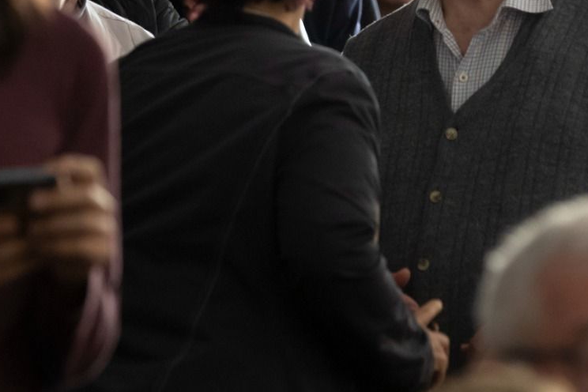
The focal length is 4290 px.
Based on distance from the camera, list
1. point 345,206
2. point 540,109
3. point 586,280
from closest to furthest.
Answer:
point 586,280, point 345,206, point 540,109

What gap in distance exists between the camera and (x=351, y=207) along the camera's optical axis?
6.22m

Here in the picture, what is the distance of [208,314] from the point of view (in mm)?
6263

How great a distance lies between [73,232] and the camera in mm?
4746

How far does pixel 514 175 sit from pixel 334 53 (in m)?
1.50

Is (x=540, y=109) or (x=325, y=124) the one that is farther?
(x=540, y=109)

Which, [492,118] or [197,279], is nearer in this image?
[197,279]

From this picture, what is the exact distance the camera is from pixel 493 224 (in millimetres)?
7864

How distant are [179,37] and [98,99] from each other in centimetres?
153

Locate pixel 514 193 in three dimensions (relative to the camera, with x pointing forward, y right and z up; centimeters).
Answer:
(790, 41, 1)

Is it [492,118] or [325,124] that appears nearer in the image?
[325,124]

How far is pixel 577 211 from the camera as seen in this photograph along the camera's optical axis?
5235mm

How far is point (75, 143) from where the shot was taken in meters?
5.08

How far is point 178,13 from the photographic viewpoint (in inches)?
368

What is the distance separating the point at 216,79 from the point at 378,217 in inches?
12.6

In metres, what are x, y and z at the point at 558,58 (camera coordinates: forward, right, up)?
(8.10, 0.50, 0.26)

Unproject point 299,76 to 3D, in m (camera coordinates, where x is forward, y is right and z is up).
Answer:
(6.30, 0.01, 0.18)

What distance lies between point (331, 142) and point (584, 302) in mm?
1334

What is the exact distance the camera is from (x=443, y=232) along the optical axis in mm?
7897

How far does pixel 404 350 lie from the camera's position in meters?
6.43

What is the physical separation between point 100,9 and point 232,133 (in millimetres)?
2122

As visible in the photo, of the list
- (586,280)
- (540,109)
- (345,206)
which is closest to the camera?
(586,280)

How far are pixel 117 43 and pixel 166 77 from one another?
5.92ft
